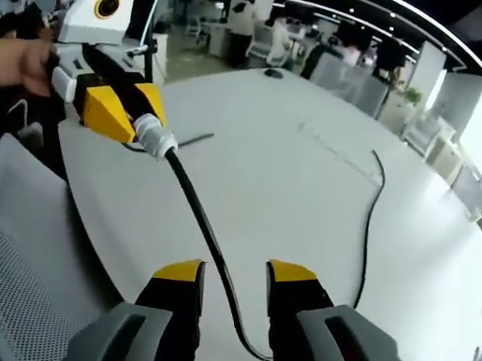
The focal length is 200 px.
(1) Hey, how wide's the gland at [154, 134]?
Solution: 18 mm
